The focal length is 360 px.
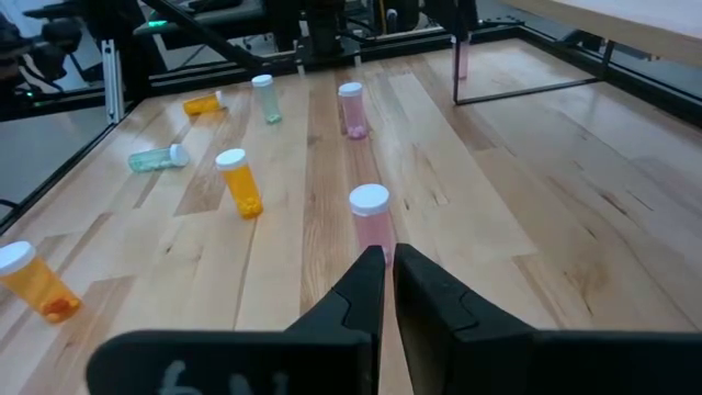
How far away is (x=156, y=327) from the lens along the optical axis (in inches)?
9.76

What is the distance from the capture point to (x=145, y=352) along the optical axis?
0.04m

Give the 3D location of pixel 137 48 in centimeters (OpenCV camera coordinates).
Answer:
(-39.0, -26.8, 62.8)

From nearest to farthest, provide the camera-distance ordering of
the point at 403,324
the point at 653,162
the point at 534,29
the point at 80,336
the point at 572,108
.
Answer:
1. the point at 403,324
2. the point at 80,336
3. the point at 653,162
4. the point at 572,108
5. the point at 534,29

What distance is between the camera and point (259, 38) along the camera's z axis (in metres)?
1.03

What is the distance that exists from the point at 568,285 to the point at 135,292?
1.040 feet

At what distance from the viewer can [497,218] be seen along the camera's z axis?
28.9cm

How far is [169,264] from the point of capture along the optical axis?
0.30 metres

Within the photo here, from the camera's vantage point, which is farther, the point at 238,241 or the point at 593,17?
the point at 238,241

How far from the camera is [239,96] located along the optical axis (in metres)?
0.61

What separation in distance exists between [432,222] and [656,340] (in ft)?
0.87

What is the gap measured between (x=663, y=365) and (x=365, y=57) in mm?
697

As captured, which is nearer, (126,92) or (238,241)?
(238,241)

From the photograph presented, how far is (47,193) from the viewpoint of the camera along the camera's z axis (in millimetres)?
424

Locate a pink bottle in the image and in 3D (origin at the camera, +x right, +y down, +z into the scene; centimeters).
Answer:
(372,221), at (1.1, 1.4, 23.0)

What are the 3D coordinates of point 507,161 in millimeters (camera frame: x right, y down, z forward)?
(151, -37, 351)

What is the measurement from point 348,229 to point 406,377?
0.13 meters

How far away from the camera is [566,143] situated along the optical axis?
14.31 inches
